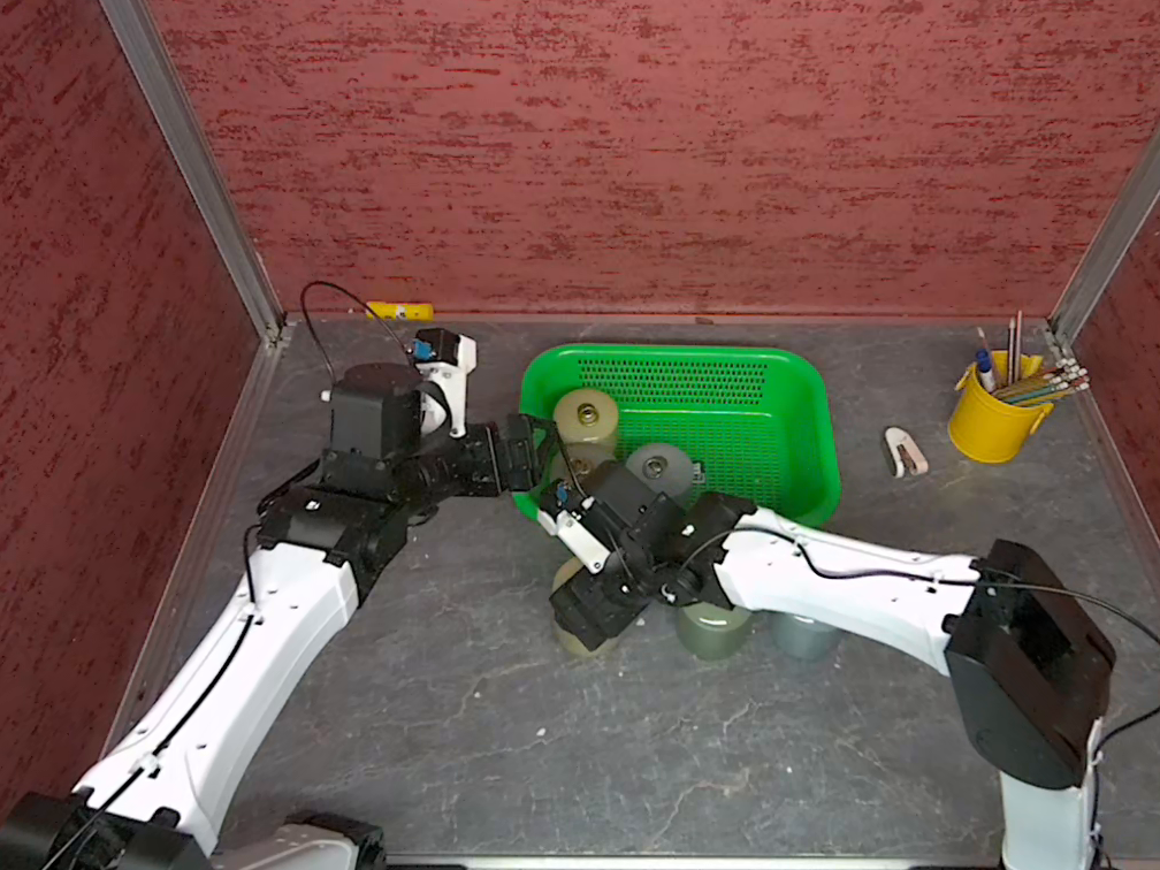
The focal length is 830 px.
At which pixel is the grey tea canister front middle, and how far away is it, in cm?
(674, 470), 95.3 cm
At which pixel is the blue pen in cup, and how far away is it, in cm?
(984, 363), 103.2 cm
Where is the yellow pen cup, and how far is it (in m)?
(992, 424), 1.026 m
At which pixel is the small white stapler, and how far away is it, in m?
(898, 441), 1.073 m
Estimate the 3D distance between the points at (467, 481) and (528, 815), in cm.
35.1
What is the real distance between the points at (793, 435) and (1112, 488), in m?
0.411
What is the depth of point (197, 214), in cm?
107.9
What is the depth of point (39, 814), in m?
0.402
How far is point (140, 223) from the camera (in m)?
0.951
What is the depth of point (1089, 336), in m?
1.239
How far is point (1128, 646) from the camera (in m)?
0.925
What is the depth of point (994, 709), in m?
0.485
